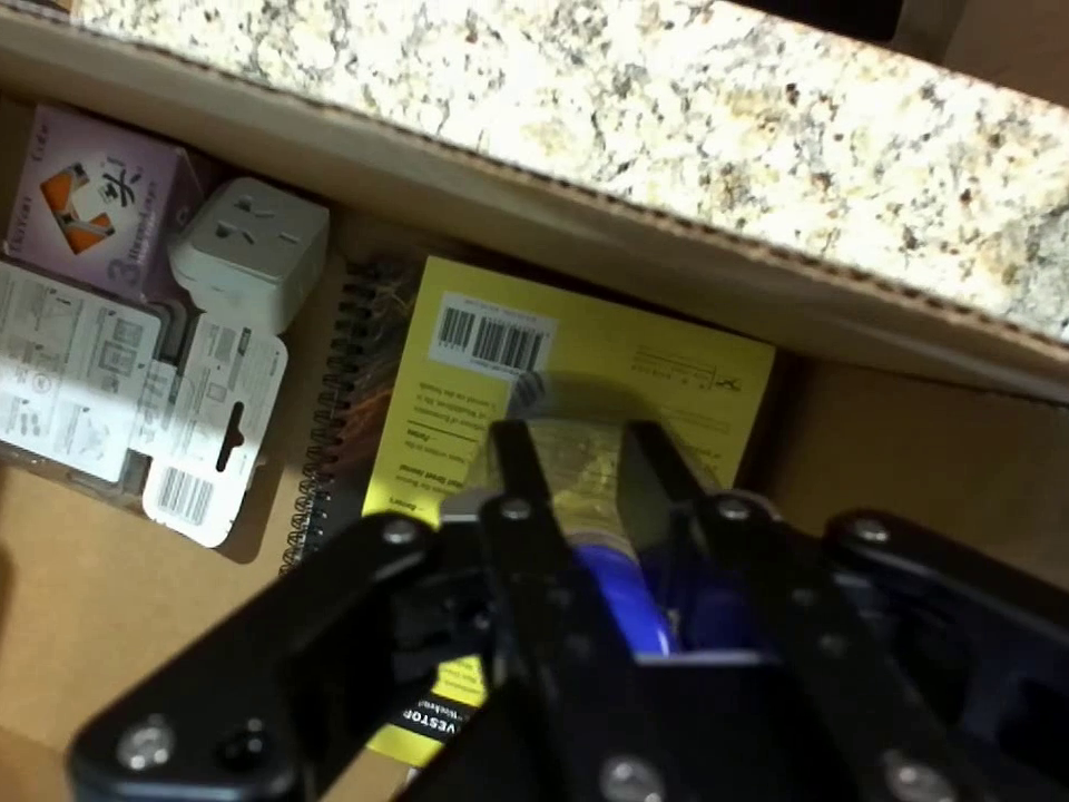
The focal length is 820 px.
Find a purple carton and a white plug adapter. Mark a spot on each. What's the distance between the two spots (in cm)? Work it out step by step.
Purple carton: at (96, 201), depth ≈ 32.2 cm
White plug adapter: at (252, 251), depth ≈ 32.7 cm
Offset across the image ≈ 6.3 cm
Depth offset = 32.7 − 32.2 = 0.5 cm
Total distance = √(offset across the image² + depth offset²) = √(6.3² + 0.5²) = 6.3 cm
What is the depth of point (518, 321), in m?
0.33
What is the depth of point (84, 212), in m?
0.32
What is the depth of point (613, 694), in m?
0.08
